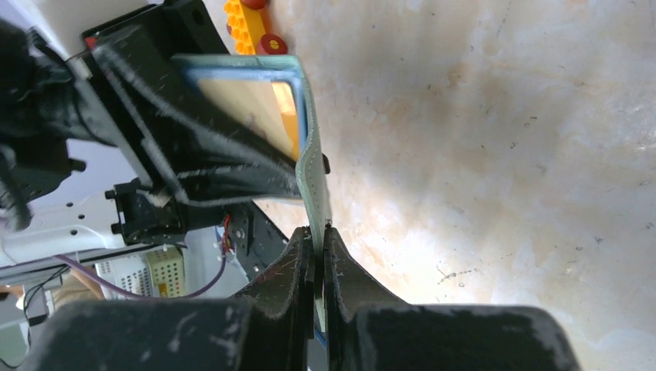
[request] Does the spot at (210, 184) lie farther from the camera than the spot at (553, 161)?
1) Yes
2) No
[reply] 1) Yes
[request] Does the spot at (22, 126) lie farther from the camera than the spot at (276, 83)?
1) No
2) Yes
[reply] 2) Yes
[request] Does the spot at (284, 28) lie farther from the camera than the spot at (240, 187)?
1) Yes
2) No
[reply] 1) Yes
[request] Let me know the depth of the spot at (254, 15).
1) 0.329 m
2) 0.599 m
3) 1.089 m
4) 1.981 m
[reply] 1) 0.329 m
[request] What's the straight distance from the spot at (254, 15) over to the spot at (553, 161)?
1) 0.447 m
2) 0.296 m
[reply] 2) 0.296 m
